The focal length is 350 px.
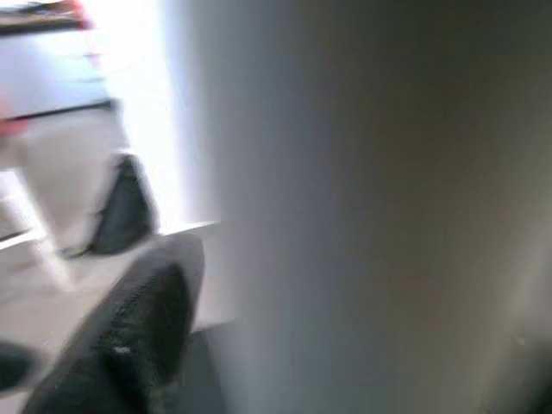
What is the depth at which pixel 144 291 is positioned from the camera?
71 millimetres

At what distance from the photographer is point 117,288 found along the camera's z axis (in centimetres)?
7.4

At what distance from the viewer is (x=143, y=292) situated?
70mm

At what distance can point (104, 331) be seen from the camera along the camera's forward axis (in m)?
0.062

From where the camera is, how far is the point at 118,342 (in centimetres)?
6.2
